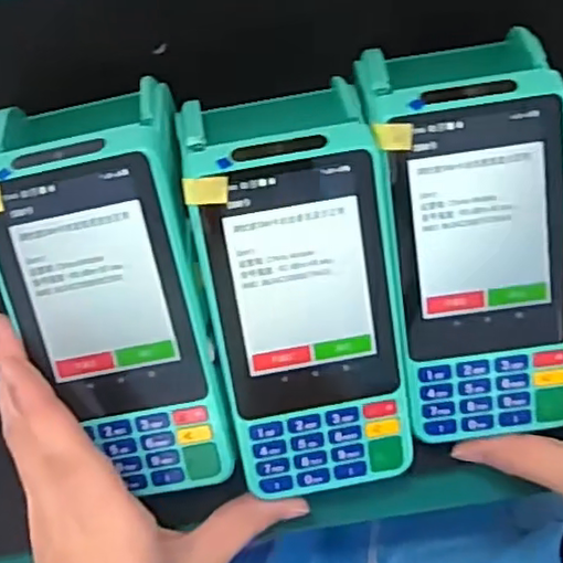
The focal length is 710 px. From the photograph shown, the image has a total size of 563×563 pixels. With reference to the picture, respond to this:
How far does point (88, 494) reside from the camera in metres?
0.256

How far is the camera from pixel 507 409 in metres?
0.302

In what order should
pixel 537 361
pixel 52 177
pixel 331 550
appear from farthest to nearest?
pixel 331 550 → pixel 537 361 → pixel 52 177

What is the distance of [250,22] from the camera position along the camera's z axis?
357mm

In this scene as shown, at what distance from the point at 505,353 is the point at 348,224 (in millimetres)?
88

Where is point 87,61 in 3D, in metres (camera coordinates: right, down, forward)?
(-0.089, -0.101, 0.325)

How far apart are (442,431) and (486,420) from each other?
1.9 cm

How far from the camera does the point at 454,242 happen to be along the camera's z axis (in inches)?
11.29

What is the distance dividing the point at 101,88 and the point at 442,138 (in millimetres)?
161

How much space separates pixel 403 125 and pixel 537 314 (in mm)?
97

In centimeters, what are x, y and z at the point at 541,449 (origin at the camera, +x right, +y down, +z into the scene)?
(10.9, 7.1, 29.8)

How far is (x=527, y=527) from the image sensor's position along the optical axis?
49.1 centimetres

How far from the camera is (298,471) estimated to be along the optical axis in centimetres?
29.7

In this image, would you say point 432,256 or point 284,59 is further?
point 284,59

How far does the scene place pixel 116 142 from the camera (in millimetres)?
264

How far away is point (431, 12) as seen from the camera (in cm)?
37.2

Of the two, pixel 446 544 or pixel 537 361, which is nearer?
pixel 537 361

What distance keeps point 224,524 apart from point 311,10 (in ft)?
0.835

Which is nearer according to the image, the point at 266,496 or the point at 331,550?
the point at 266,496

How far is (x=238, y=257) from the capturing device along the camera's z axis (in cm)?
27.4

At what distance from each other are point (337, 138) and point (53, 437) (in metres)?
0.153

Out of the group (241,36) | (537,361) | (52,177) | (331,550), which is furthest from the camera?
(331,550)

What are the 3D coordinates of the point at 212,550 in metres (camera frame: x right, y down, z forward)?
(-0.029, 0.112, 0.295)
